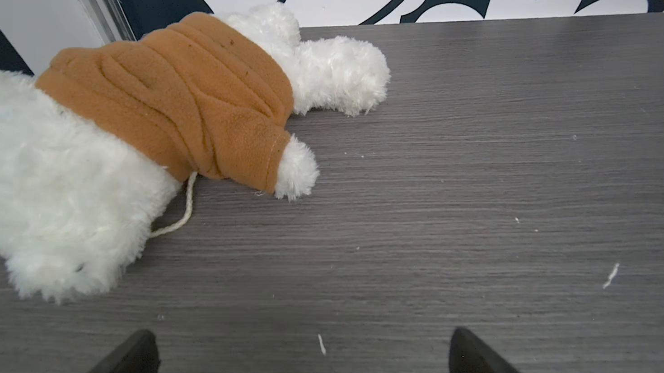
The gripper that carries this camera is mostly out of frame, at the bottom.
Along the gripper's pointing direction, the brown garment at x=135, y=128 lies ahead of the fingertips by 11cm.
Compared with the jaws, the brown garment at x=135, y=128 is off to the left.
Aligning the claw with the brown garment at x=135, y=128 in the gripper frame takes 9cm to the left and 3cm up.
